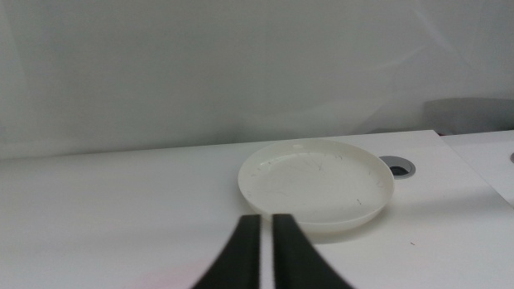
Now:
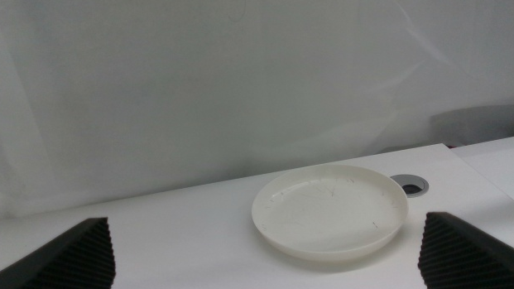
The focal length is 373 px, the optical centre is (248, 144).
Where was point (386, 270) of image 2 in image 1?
[366, 246]
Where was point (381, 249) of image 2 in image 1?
[362, 226]
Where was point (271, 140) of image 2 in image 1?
[263, 108]
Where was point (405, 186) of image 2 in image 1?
[392, 168]
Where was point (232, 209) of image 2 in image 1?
[218, 174]
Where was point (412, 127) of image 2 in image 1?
[405, 111]
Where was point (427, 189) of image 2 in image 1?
[413, 172]
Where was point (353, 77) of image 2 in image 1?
[354, 53]
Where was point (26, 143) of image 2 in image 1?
[10, 84]
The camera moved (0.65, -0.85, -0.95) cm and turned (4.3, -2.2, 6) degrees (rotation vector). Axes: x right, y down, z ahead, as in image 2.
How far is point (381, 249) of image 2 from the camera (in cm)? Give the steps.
In image 1: (362, 226)
Lens distortion: small
Corrected for the turn = (362, 226) rotated by (-4.3, 2.2, -6) degrees = (390, 243)
Parallax in x = 390 - 381 = 9 px, too small to triangulate
Depth by eye ≈ 38.8 cm
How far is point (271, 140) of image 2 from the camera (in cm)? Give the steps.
In image 1: (263, 108)
Lens distortion: small
Corrected for the turn = (263, 108) rotated by (-4.3, 2.2, -6) degrees = (275, 134)
Parallax in y = 134 - 140 = -6 px, too small to triangulate
Depth by eye ≈ 59.2 cm
